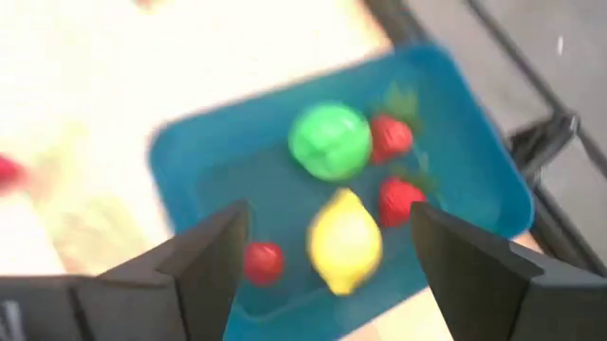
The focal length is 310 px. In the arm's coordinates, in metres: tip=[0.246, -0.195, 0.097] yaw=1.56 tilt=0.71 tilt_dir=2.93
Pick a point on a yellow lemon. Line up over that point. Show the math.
Yellow lemon: at (343, 241)
Where the gripper would land: (291, 245)
Error right in the picture ≈ 0.023 m
Error up in the picture ≈ -0.001 m
Picture right, in the arm's axes = (cos(yaw), sin(yaw)) = (cos(1.56), sin(1.56)) = (0.011, 1.000)
Picture up, in the arm's axes = (-sin(yaw), cos(yaw)) = (-1.000, 0.011)
Move = error right × picture right + error up × picture up = 0.023 × (0.011, 1.000) + (-0.001) × (-1.000, 0.011) = (0.001, 0.023) m
New position = tip + move = (0.246, -0.195) + (0.001, 0.023) = (0.247, -0.172) m
Length of the move = √(0.001² + 0.023²) = 0.023 m
Lined up already (within 0.02 m)? 0.023 ≥ 0.02, so no
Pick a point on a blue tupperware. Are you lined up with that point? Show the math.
Blue tupperware: at (181, 170)
Where the gripper would land: (291, 245)
Error right in the picture ≈ -0.073 m
Error up in the picture ≈ 0.042 m
Picture right, in the arm's axes = (cos(yaw), sin(yaw)) = (cos(1.56), sin(1.56)) = (0.011, 1.000)
Picture up, in the arm's axes = (-sin(yaw), cos(yaw)) = (-1.000, 0.011)
Move = error right × picture right + error up × picture up = -0.073 × (0.011, 1.000) + 0.042 × (-1.000, 0.011) = (-0.043, -0.073) m
New position = tip + move = (0.246, -0.195) + (-0.043, -0.073) = (0.203, -0.268) m
Length of the move = √((-0.043)² + (-0.073)²) = 0.085 m
Lined up (within 0.02 m)? 0.085 ≥ 0.02, so no
